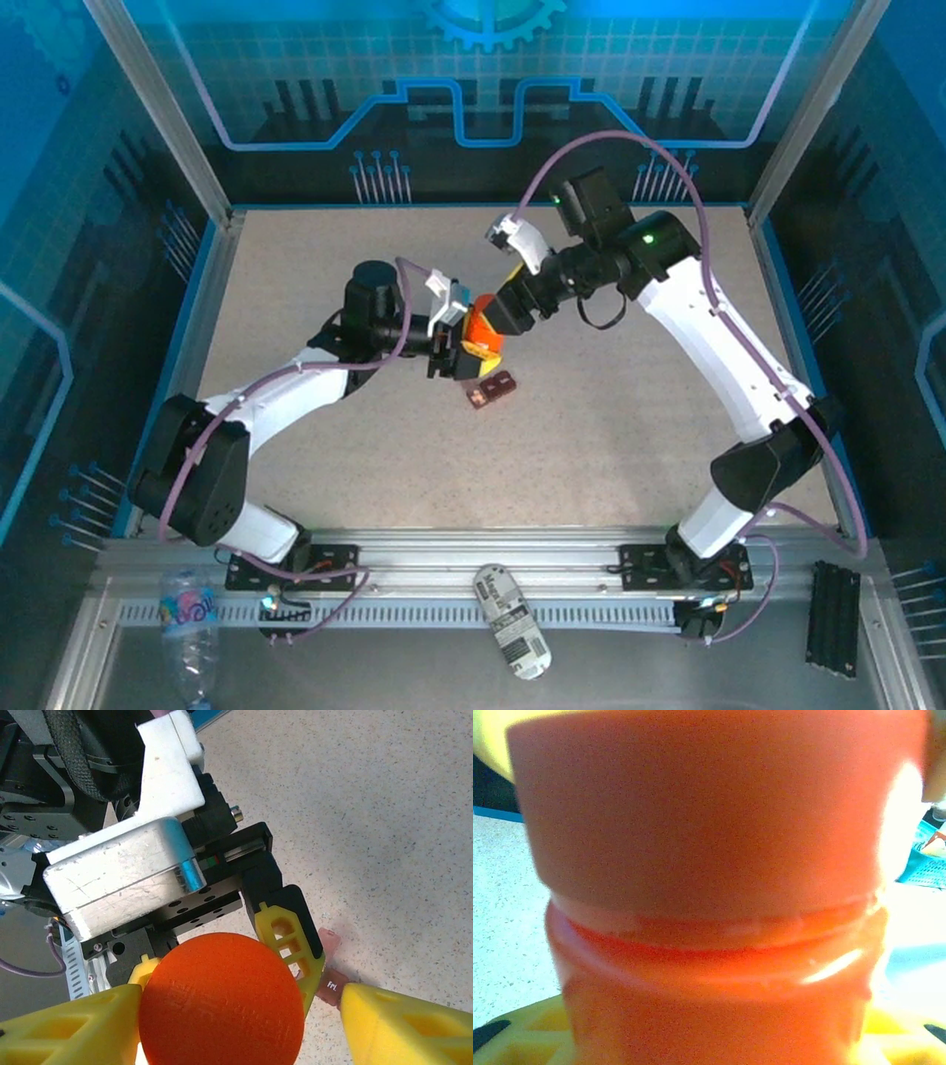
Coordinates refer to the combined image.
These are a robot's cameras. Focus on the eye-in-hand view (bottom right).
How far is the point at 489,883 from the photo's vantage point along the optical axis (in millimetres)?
454

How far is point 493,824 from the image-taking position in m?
0.598

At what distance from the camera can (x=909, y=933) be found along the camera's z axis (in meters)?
0.588

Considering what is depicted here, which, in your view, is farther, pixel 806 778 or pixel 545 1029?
pixel 545 1029

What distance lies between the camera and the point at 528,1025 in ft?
0.200

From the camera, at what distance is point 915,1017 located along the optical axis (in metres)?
0.063

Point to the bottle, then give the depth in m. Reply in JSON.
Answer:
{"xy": [709, 999], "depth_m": 0.045}

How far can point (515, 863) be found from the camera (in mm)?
506

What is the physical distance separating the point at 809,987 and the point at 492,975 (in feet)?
1.308

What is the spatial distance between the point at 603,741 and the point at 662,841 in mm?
16

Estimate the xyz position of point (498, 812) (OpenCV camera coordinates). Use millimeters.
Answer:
(-492, -172, 662)

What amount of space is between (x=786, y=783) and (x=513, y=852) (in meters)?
0.622

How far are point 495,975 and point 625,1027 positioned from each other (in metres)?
0.374

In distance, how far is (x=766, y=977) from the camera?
0.046 meters

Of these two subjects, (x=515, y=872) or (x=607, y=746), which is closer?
(x=607, y=746)

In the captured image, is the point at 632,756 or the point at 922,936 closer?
the point at 632,756

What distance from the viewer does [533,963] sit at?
35.4 cm

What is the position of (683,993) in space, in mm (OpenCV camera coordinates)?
(-4, 17, 45)
